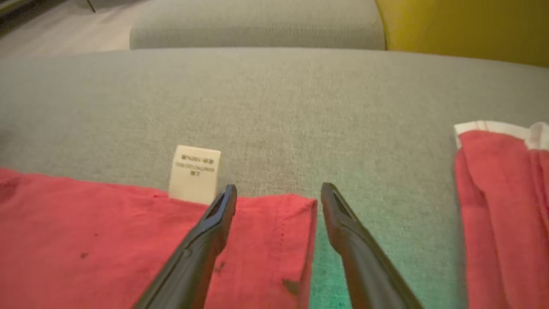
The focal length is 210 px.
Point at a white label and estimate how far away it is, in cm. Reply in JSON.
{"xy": [195, 174], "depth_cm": 14.5}
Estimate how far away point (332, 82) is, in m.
0.238
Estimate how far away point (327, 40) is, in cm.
43.9
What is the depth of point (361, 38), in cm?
43.6
